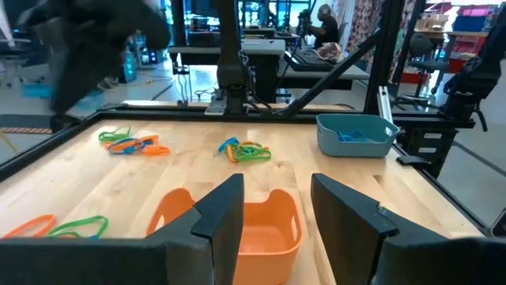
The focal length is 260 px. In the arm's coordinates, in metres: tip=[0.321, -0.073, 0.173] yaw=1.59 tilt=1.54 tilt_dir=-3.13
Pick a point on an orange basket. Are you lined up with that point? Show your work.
Orange basket: pixel (261, 230)
Where the gripper would land if lowered straight down: below the picture
Offset right in the picture: about 0.002 m
Offset up in the picture: about 0.166 m
Picture right, in the arm's axes = (cos(yaw), sin(yaw)) = (cos(1.59), sin(1.59)) = (-0.019, 1.000)
Picture up, in the arm's axes = (-sin(yaw), cos(yaw)) = (-1.000, -0.019)
Move = offset right * picture right + offset up * picture up = 0.002 * (-0.019, 1.000) + 0.166 * (-1.000, -0.019) = (-0.166, -0.001) m
New position = tip + move = (0.321, -0.073) + (-0.166, -0.001) = (0.155, -0.074) m
Distance to move = sqrt((-0.166)^2 + (-0.001)^2) = 0.166 m
Lined up (within 0.02 m)? 0.166 >= 0.02, so no
